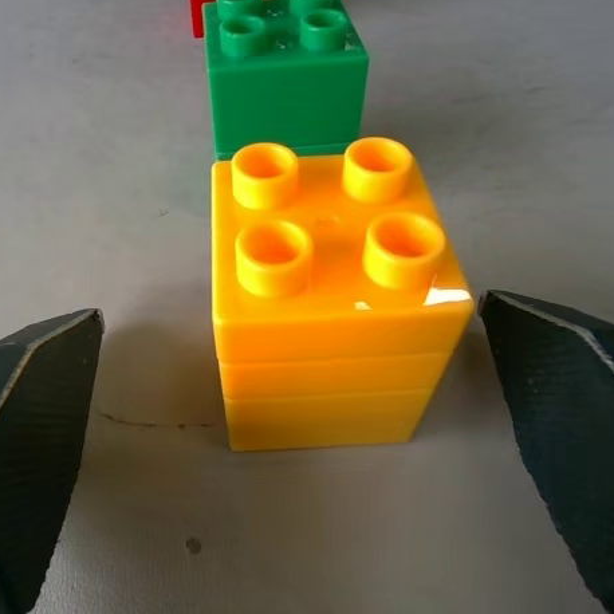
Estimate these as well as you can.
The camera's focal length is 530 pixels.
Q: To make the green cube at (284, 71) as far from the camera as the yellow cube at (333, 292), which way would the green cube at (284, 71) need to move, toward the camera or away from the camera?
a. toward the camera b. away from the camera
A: a
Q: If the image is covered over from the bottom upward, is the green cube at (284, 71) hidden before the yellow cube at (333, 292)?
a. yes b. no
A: b
